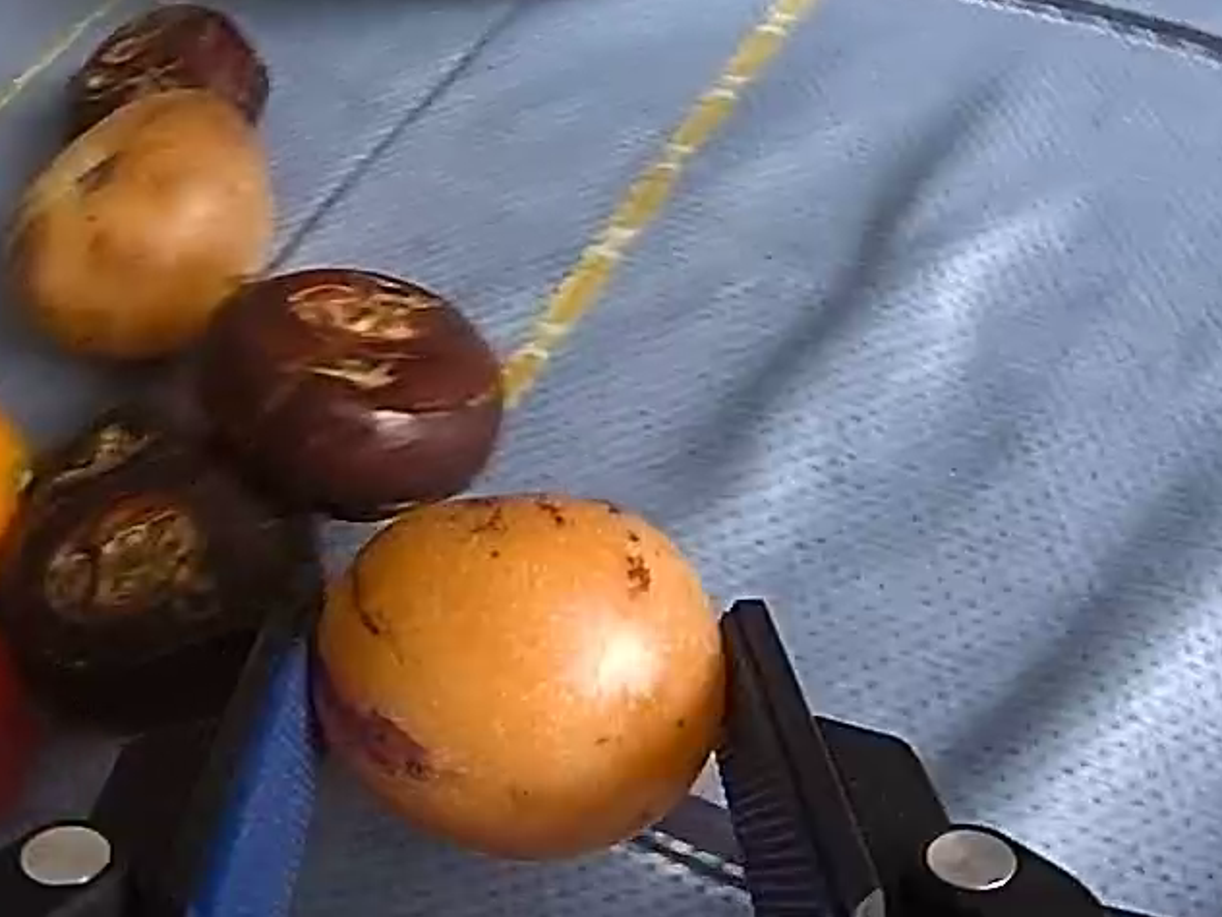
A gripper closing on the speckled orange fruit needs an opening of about 1.5 inches.
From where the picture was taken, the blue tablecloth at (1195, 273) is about 6.3 inches away.
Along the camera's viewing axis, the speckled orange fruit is 4.0 inches out.
